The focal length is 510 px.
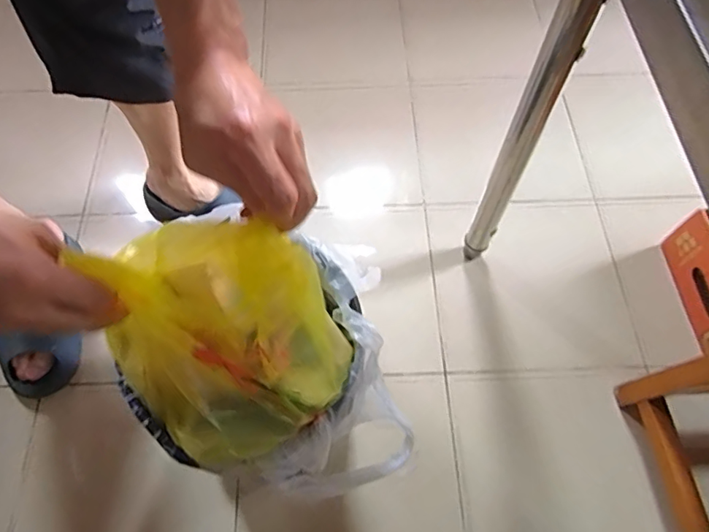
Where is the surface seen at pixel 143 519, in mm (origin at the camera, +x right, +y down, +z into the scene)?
(-284, 340, 679)

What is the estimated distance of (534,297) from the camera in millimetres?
814

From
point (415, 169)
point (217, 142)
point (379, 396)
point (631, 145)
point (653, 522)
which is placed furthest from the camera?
point (631, 145)

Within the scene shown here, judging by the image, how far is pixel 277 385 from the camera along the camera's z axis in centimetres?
42.6

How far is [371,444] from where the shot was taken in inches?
25.99

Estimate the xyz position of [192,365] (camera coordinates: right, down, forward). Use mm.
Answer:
(-125, 77, 391)

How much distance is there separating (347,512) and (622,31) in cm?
100.6

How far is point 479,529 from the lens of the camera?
66.4cm

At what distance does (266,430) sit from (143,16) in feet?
1.439

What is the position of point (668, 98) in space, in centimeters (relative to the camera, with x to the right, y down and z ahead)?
(19.2, -10.3, 32.0)

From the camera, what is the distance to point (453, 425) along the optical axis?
2.399 feet

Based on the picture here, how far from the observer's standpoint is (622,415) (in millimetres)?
738

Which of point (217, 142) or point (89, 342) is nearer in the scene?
point (217, 142)

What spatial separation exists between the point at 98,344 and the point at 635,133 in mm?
1081

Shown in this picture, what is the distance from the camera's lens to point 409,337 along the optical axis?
0.797 metres

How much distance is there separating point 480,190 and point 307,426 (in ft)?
2.021

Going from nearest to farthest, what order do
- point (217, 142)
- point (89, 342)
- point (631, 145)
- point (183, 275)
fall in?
point (217, 142), point (183, 275), point (89, 342), point (631, 145)

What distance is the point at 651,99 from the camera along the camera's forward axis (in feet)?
3.310

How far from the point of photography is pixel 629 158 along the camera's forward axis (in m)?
1.097

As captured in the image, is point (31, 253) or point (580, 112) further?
point (580, 112)

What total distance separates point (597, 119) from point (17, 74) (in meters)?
1.365

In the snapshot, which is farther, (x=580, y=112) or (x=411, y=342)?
(x=580, y=112)

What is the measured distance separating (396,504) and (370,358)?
11.17 inches
